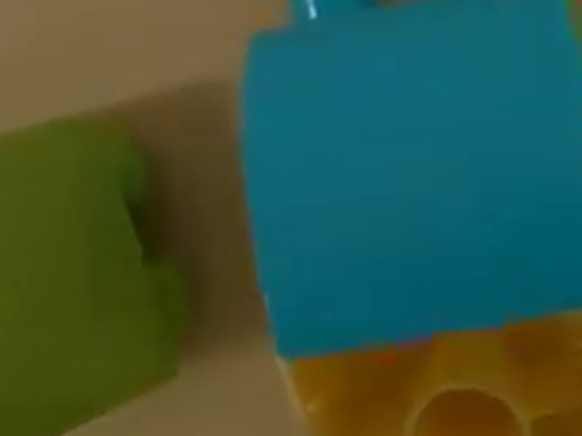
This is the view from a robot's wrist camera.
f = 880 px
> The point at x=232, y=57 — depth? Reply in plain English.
The point at x=232, y=57 has a depth from the camera of 0.113 m.
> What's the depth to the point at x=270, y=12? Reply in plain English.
Along the camera's viewing axis, the point at x=270, y=12 is 0.111 m out.
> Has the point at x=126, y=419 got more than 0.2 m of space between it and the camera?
Nope.
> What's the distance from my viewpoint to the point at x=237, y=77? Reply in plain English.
Measured from the camera, the point at x=237, y=77 is 0.114 m away.
